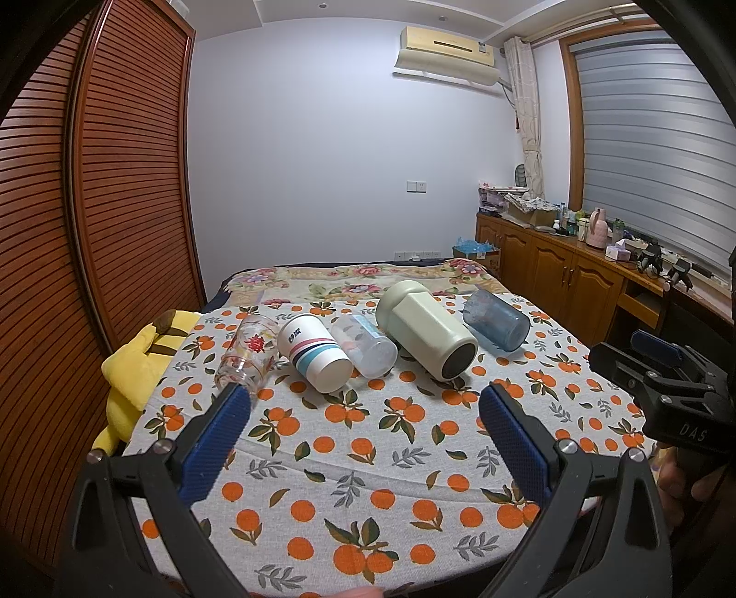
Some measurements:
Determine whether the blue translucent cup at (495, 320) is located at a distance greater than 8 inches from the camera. Yes
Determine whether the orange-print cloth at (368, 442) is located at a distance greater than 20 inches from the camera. No
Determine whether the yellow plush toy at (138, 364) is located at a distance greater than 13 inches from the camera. Yes
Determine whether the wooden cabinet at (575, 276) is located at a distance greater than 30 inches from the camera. Yes
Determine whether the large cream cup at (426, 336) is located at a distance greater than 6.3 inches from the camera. Yes
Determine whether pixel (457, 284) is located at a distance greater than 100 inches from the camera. No
